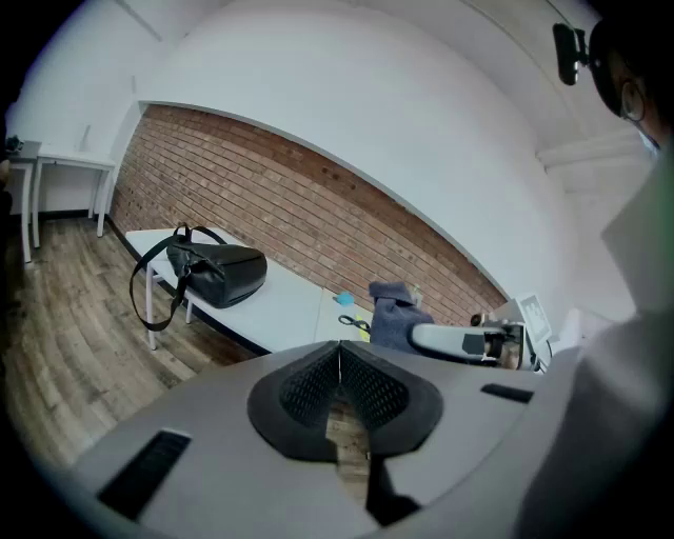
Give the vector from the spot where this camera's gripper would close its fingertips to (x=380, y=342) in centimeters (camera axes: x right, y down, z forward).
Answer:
(3.9, 2.9, 4.7)

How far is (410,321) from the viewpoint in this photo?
6.09 inches

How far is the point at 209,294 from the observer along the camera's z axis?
35.1 cm

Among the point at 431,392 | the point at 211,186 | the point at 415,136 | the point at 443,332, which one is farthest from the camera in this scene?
the point at 211,186

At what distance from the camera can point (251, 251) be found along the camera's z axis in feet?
1.774

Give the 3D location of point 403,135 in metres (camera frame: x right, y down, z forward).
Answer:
(0.366, -0.716, 0.689)

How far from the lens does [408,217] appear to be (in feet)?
3.030

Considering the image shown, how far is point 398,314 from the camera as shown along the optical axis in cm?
16.3

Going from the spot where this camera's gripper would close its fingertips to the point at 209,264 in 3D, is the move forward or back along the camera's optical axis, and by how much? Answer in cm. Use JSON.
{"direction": "forward", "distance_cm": 23.3}

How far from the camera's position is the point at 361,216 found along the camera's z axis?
36.15 inches

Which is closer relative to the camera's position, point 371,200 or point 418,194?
point 418,194

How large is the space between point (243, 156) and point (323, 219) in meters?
0.681

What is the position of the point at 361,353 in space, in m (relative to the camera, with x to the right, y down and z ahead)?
(0.015, 0.052, 0.087)

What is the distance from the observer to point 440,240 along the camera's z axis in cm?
95.7

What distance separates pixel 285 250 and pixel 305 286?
263 mm

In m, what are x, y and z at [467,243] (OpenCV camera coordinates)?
(0.801, -0.136, 0.817)

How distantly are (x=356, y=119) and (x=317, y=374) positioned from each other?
1038 mm

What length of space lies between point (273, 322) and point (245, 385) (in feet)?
1.537

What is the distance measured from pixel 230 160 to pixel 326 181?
67.3 centimetres

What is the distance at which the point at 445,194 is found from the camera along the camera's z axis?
75.6cm

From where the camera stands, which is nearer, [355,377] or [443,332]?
[355,377]

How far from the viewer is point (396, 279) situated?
100.4 cm

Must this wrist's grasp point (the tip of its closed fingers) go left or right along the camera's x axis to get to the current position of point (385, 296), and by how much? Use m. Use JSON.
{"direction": "right", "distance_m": 0.050}

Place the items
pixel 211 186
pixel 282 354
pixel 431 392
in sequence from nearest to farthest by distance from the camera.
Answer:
pixel 431 392 → pixel 282 354 → pixel 211 186

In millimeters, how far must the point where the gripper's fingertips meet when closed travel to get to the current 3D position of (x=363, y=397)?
41

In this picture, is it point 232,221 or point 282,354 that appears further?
point 232,221

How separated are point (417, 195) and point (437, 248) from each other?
41.9 cm
